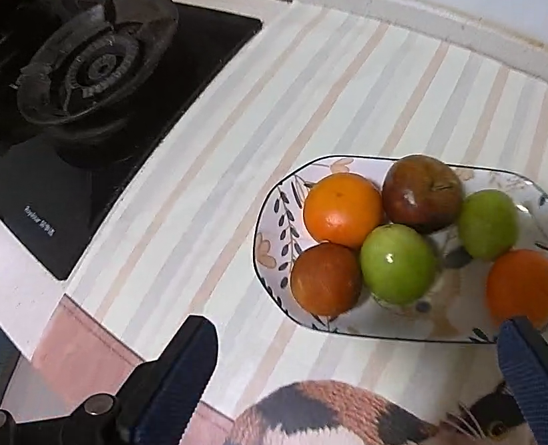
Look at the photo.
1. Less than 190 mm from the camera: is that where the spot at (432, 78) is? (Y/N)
N
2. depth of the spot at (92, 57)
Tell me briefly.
Roughly 506 mm from the viewpoint.
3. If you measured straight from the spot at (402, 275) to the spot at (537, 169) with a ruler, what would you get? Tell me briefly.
Roughly 206 mm in a straight line.
